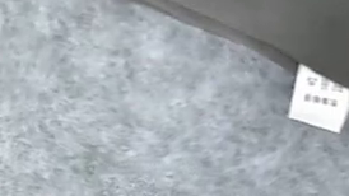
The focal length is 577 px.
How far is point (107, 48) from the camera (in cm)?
16.0
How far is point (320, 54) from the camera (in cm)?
14.9
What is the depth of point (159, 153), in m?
0.174
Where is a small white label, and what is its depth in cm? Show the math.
Pixel: (321, 99)
Endpoints: (312, 124), (328, 79)
Size in pixels = √((328 − 312)² + (124 − 79)²) = 48 px
Physical size ≈ 1.3 cm
Depth = focal length × physical size / size in pixels = 577 × 1.3 / 48 = 15.6 cm
